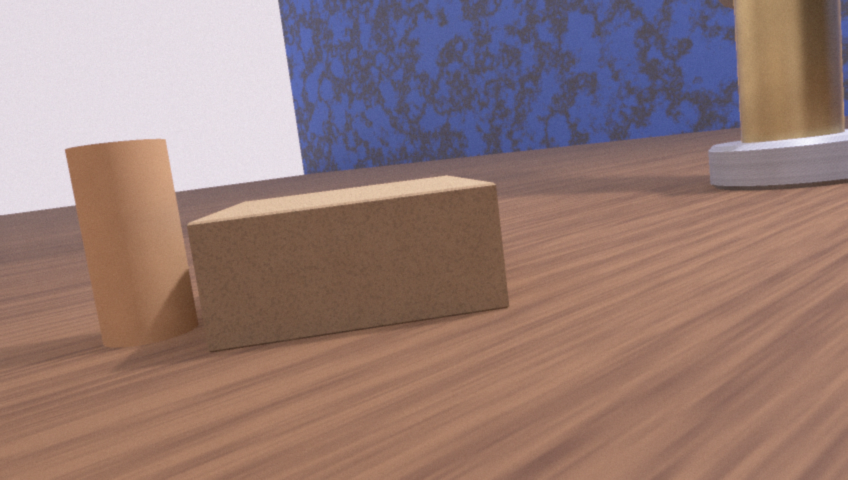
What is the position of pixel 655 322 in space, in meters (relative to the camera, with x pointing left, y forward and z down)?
(-0.071, 0.196, 0.025)

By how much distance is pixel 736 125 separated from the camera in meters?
2.557

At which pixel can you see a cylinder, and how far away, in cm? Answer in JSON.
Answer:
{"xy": [132, 241], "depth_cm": 24.3}

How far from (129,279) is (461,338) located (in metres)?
0.131

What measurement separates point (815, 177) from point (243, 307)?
16.68 inches

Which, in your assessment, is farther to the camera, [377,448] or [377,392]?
[377,392]

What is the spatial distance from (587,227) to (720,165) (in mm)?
176

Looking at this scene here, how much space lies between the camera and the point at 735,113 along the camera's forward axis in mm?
2552

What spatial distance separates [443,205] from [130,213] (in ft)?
0.390

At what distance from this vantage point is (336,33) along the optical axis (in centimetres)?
454.4

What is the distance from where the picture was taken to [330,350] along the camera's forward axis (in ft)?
0.687

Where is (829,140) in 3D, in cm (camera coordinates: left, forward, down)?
(-28.9, 45.6, -7.1)

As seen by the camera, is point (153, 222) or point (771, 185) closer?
point (153, 222)

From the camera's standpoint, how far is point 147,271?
9.69 inches

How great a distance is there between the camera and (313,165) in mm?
5115

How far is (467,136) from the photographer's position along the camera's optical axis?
12.231 ft

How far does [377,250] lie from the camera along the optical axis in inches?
8.89

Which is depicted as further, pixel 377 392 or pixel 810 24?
pixel 810 24
